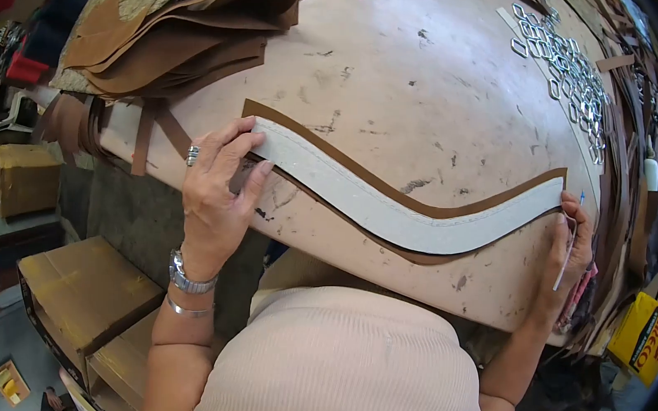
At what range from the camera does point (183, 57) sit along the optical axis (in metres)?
0.17

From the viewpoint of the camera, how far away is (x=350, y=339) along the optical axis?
0.667 ft

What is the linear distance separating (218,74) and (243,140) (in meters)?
0.09

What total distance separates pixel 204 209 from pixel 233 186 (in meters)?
0.04

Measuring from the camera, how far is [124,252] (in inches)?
39.97

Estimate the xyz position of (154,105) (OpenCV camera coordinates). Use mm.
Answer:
(-185, -109, 210)

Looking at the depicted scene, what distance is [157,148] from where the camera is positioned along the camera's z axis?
0.22 meters

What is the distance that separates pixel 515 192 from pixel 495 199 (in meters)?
0.03

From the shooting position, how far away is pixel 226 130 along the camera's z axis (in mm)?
186

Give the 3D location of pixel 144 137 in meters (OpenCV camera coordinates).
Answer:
(-0.198, -0.075, 0.214)

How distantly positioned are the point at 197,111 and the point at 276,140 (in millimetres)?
91

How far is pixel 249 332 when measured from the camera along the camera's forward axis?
0.22 meters

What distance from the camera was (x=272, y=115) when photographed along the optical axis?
21.2 cm

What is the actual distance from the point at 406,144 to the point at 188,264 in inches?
8.71

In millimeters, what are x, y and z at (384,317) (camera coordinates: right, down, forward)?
(54, 105, 220)

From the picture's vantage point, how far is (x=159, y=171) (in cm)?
22.3

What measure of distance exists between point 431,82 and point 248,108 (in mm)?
171

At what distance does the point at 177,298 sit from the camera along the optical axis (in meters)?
0.22
